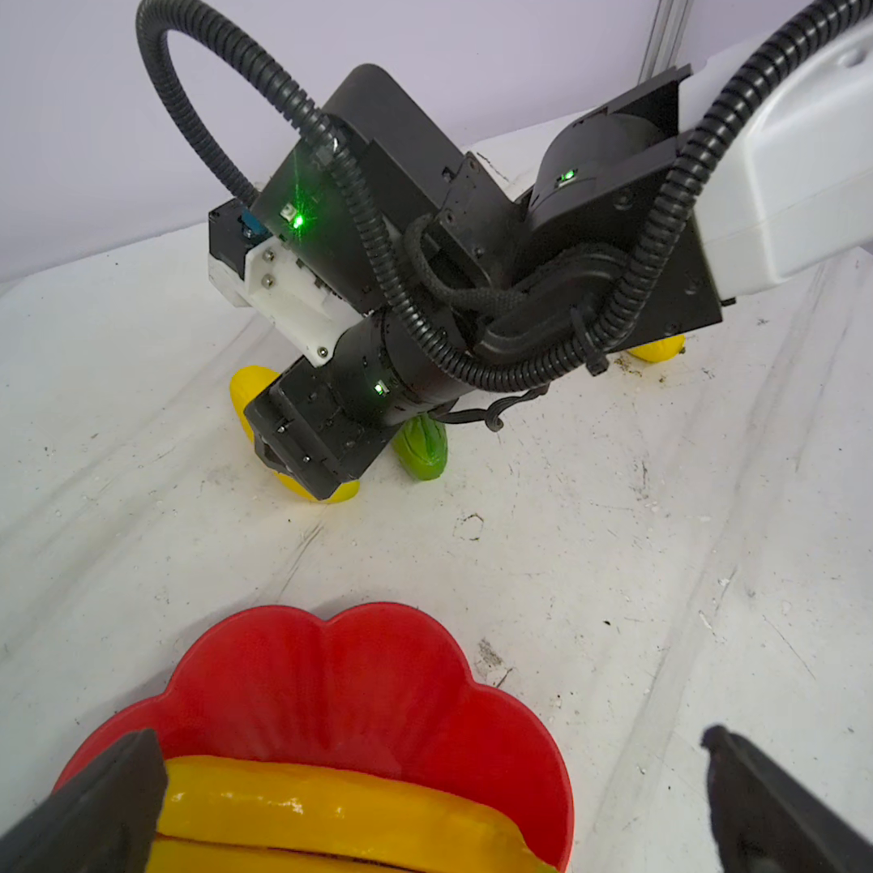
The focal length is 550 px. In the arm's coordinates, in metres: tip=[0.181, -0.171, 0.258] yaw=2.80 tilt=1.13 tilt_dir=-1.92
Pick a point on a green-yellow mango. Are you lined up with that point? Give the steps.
Green-yellow mango: at (421, 447)
Where the gripper would land if it went straight down: (423, 862)
Offset right in the image ≈ -0.004 m
Offset up in the image ≈ 0.235 m
Image right, in the arm's axes = (cos(yaw), sin(yaw)) = (cos(2.80), sin(2.80)) = (-0.942, 0.335)
Image up, in the arm's axes = (-sin(yaw), cos(yaw)) = (-0.335, -0.942)
Move = offset right × image right + offset up × image up = -0.004 × (-0.942, 0.335) + 0.235 × (-0.335, -0.942) = (-0.075, -0.223) m
New position = tip + move = (0.181, -0.171) + (-0.075, -0.223) = (0.106, -0.394) m
Distance to move = √((-0.075)² + (-0.223)²) = 0.235 m
Lined up (within 0.02 m)? 0.235 ≥ 0.02, so no
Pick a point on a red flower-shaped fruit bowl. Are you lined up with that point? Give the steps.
Red flower-shaped fruit bowl: at (346, 684)
Where the gripper would land if it went straight down: (423, 862)
Offset right in the image ≈ -0.044 m
Offset up in the image ≈ 0.080 m
Image right, in the arm's axes = (cos(yaw), sin(yaw)) = (cos(2.80), sin(2.80)) = (-0.942, 0.335)
Image up, in the arm's axes = (-sin(yaw), cos(yaw)) = (-0.335, -0.942)
Move = offset right × image right + offset up × image up = -0.044 × (-0.942, 0.335) + 0.080 × (-0.335, -0.942) = (0.015, -0.090) m
New position = tip + move = (0.181, -0.171) + (0.015, -0.090) = (0.196, -0.261) m
Distance to move = √(0.015² + (-0.090)²) = 0.091 m
Lined up (within 0.02 m)? 0.091 ≥ 0.02, so no
